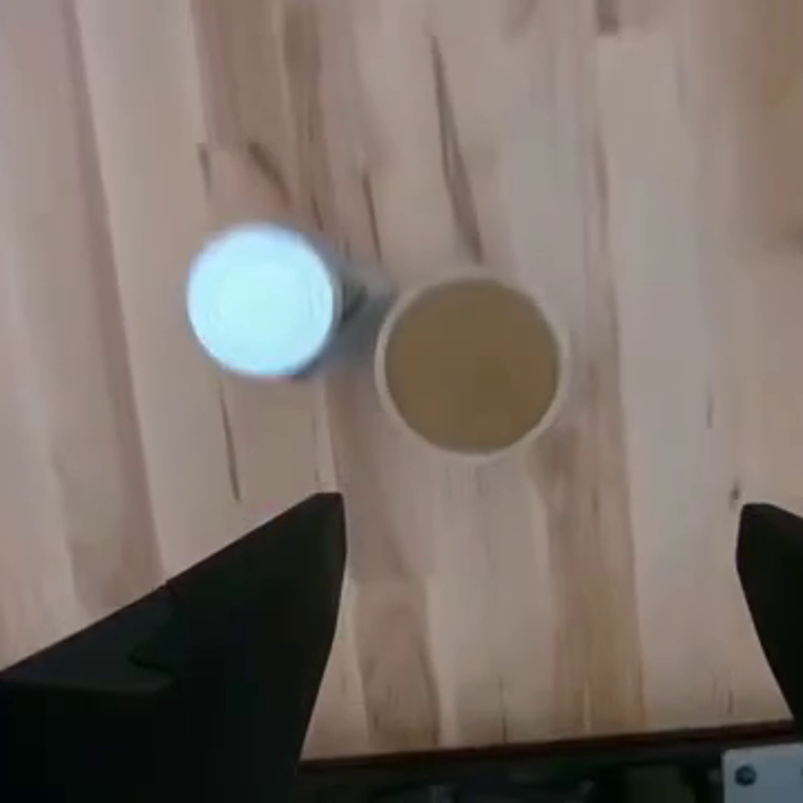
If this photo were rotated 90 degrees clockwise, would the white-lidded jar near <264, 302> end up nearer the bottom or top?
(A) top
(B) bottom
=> A
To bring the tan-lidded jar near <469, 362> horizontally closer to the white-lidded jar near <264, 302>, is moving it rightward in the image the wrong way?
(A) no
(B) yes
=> B
